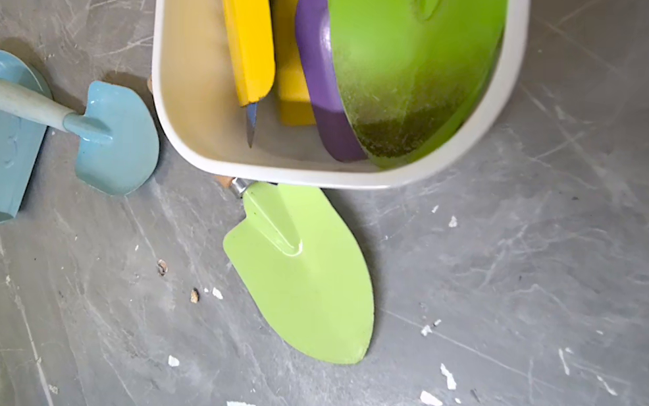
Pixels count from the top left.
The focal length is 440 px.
Question: How far back from the lens is the point at (274, 296)?
A. 10.1 inches B. 4.9 inches
Answer: A

Question: How far does the point at (343, 215) lie from the point of view of this shot?
A. 4.4 inches B. 20.7 inches C. 9.6 inches D. 2.0 inches
Answer: C

Question: Nearer to camera: the point at (198, 289), or the point at (644, 171)?
A. the point at (644, 171) B. the point at (198, 289)
Answer: A

